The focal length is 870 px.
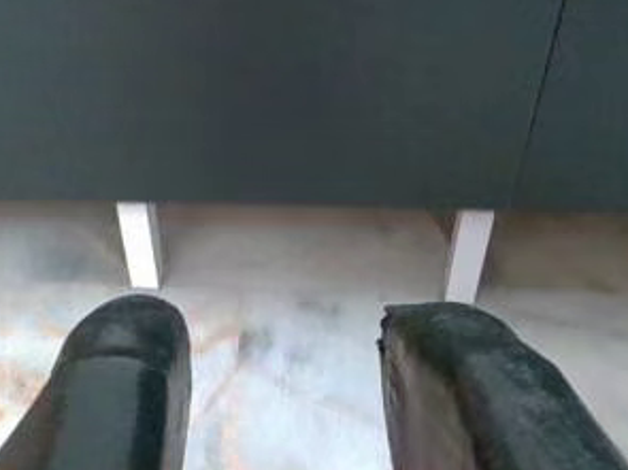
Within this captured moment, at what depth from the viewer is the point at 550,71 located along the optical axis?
80.3cm

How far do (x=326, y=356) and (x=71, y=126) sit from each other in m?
0.41

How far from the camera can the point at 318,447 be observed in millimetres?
937

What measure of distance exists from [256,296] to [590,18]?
20.99 inches

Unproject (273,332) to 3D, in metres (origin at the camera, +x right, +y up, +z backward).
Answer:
(-0.052, -0.123, -1.067)

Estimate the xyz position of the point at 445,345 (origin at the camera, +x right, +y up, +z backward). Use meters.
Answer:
(0.012, -0.010, -0.081)

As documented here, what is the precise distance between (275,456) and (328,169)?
1.042 ft

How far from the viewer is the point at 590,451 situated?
0.07m

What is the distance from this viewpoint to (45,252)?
46.33 inches

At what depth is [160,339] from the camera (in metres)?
0.08

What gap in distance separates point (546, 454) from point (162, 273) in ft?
3.61

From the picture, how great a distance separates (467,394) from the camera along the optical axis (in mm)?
73

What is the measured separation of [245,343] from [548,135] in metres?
0.43

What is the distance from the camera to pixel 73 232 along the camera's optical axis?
120.9cm

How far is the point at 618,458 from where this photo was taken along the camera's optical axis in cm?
6.7

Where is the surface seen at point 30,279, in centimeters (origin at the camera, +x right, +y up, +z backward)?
(-38.5, -6.0, -113.2)

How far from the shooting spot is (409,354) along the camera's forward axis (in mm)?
88
